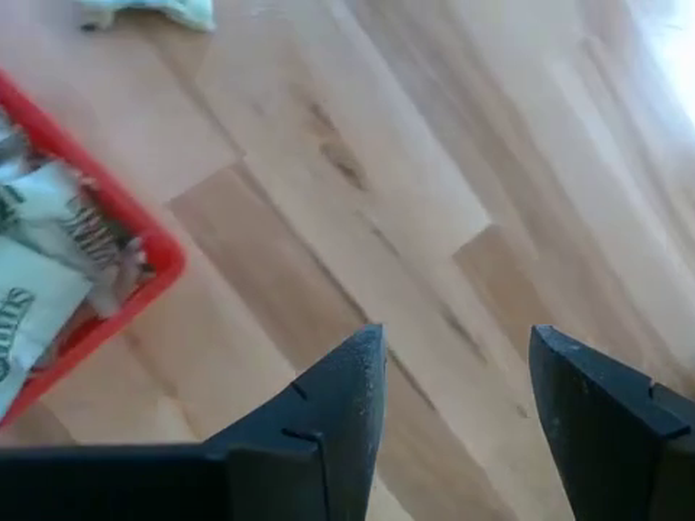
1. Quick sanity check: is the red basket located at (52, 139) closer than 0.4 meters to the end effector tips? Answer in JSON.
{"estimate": true}
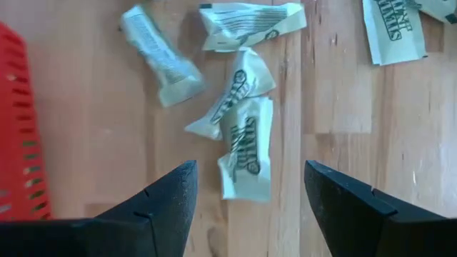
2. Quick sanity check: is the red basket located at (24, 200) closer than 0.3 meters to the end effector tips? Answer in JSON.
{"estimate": true}
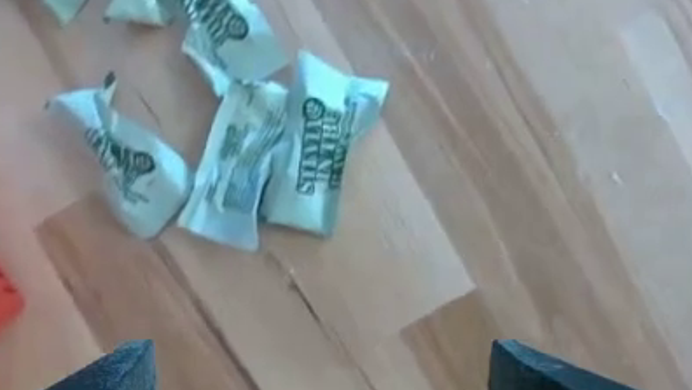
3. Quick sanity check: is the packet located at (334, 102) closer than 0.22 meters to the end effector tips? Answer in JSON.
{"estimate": true}
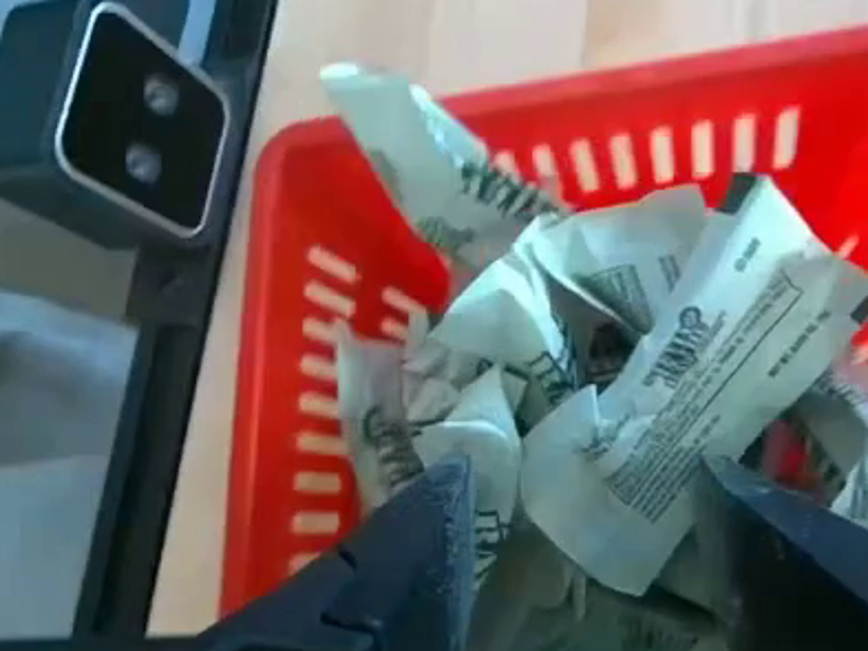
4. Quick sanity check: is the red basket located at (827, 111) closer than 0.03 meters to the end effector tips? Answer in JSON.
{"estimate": false}
